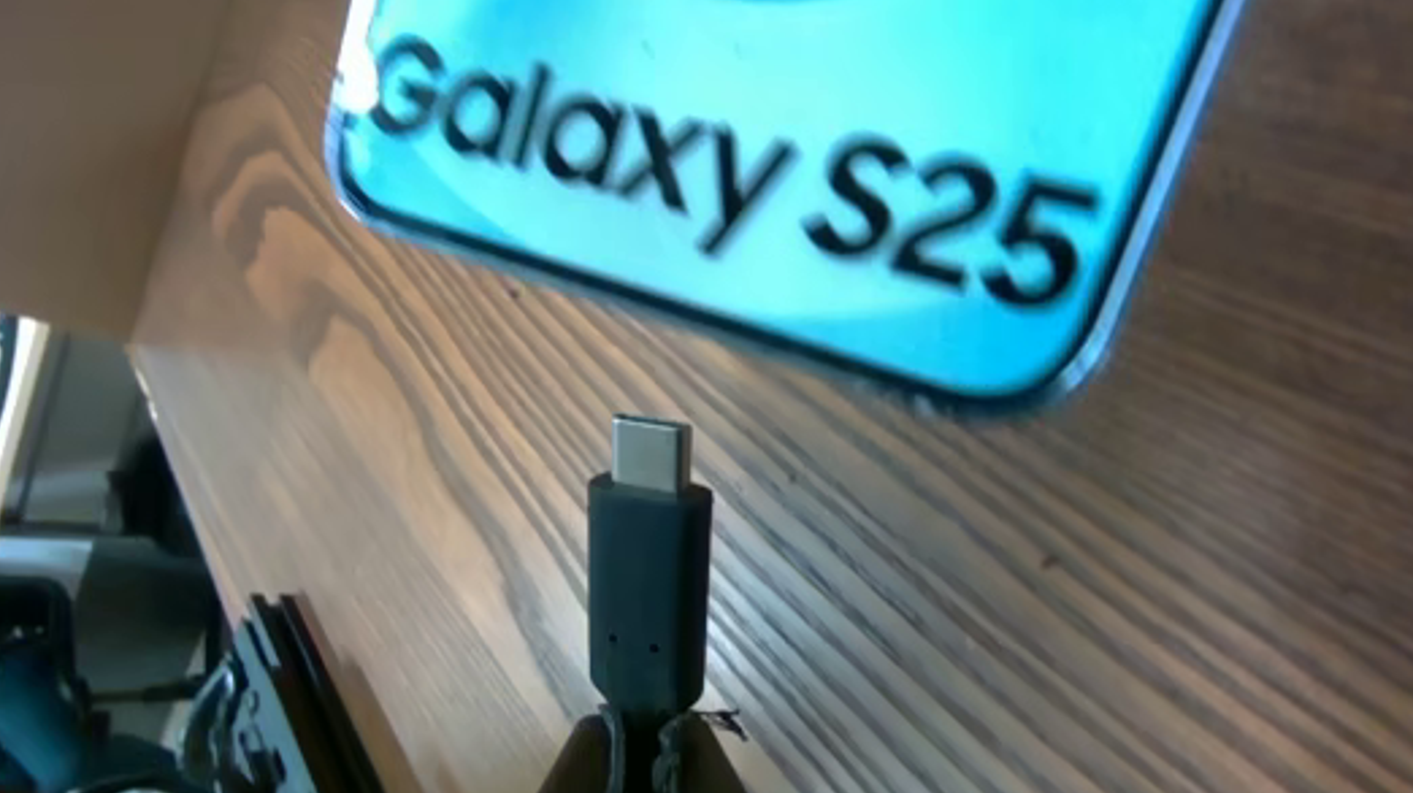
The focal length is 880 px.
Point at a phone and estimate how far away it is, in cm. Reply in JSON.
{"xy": [821, 150], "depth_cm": 6.6}
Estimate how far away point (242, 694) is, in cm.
37.3
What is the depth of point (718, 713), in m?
0.219
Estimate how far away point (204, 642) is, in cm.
226.0
